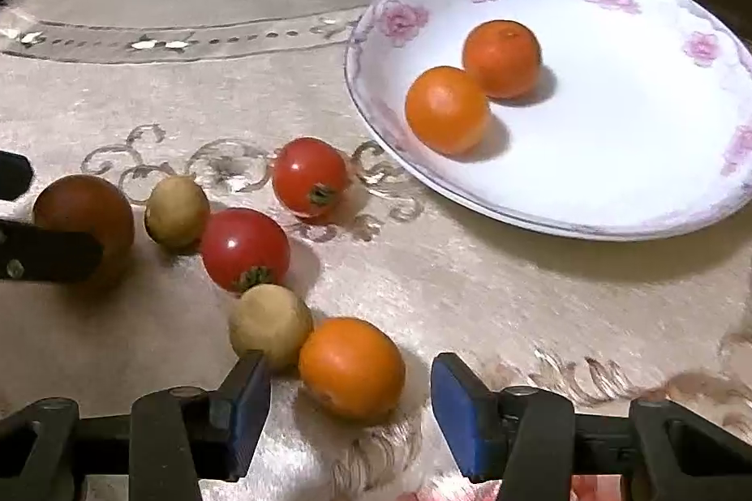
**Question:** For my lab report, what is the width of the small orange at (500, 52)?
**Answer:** 33 millimetres

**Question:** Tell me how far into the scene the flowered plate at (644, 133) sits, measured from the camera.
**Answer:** 230 millimetres

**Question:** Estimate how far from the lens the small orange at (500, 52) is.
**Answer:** 231 millimetres

